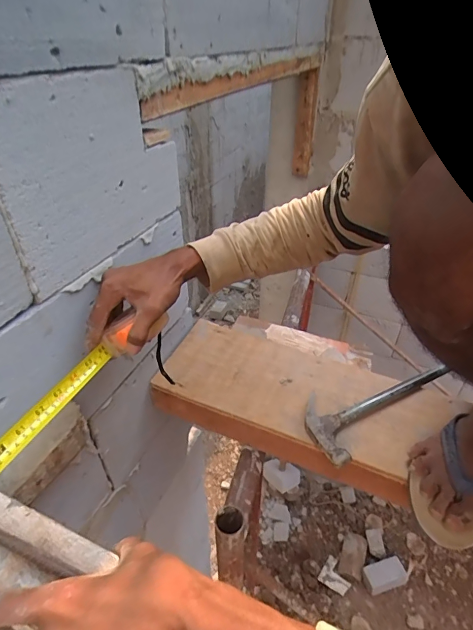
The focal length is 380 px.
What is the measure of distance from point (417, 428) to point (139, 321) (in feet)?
1.47

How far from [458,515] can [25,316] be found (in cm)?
54.9

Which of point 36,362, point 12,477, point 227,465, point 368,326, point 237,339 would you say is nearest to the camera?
point 12,477

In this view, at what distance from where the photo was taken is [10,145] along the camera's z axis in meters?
0.32

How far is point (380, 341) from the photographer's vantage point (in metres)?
1.68

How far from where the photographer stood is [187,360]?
68.6 cm

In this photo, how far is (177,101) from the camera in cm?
54.1

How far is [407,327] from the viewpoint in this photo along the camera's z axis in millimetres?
1595

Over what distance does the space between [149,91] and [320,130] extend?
972mm

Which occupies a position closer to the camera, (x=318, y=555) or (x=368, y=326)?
(x=368, y=326)

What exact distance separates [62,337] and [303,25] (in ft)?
3.09

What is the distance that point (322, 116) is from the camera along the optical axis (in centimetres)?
126.4

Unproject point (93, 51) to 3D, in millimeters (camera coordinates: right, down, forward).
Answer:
(-143, -263, 376)

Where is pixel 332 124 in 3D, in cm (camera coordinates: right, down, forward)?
(32.6, -64.7, 127.4)

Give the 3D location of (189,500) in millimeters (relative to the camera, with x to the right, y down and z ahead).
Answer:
(-132, 515, 1044)

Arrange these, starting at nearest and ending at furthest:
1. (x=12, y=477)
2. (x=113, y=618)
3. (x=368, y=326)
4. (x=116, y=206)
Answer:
(x=113, y=618) < (x=12, y=477) < (x=116, y=206) < (x=368, y=326)

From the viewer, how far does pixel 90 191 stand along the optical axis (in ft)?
1.39

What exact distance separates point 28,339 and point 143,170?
25.8 cm

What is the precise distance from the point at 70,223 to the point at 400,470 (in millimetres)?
527

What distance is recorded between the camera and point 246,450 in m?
0.63

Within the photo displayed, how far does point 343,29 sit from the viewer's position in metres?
1.12

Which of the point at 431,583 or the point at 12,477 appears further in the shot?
the point at 431,583

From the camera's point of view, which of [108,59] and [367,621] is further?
[367,621]
